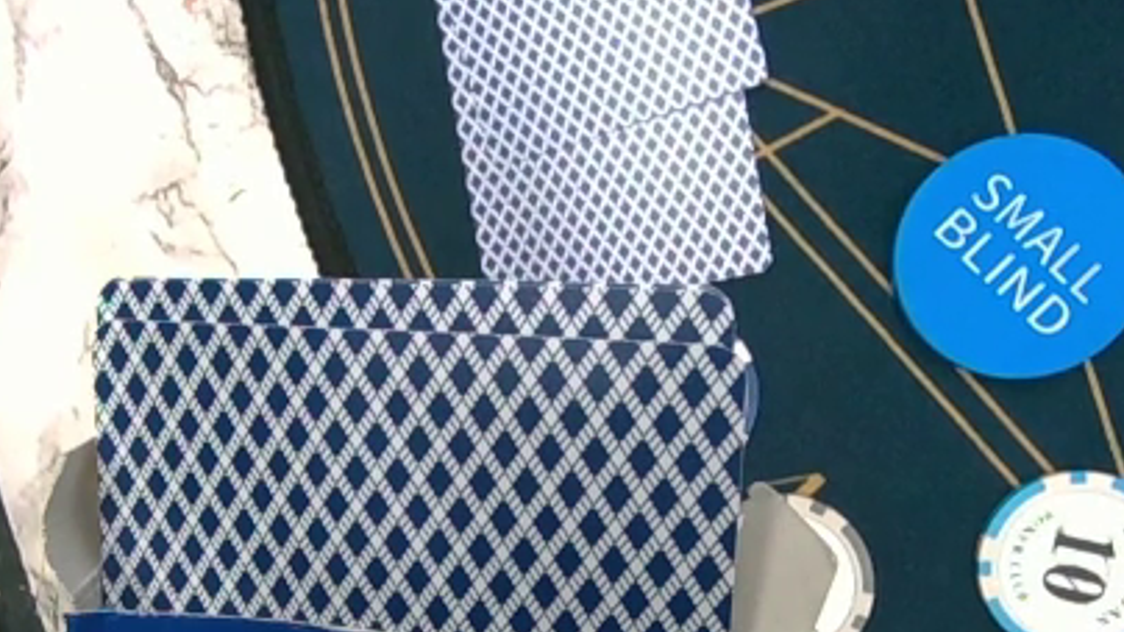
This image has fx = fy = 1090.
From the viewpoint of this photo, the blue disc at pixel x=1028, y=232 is 22.5 cm away.
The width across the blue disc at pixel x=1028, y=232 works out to 5.1 cm.
